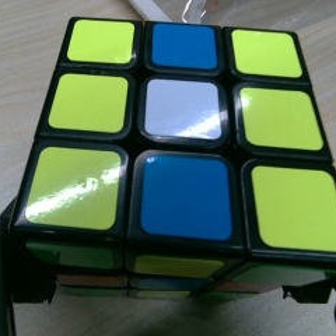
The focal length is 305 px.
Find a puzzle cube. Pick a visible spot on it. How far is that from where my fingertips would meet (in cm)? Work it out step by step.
Where the fingertips would meet: pixel (160, 188), depth ≈ 11.4 cm
Puzzle cube: pixel (184, 132), depth ≈ 5.3 cm
Forward = object depth - fingertip depth = 5.3 - 11.4 = -6.1 cm
Right of the fingertips ≈ -0.1 cm
Down from the fingertips ≈ -1.4 cm
Total distance = sqrt(forward^2 + right^2 + down^2) = sqrt((-6.1)^2 + (-0.1)^2 + (-1.4)^2) = 6.3 cm
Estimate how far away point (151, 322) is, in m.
0.093
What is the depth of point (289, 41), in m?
0.065
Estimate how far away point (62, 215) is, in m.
0.046
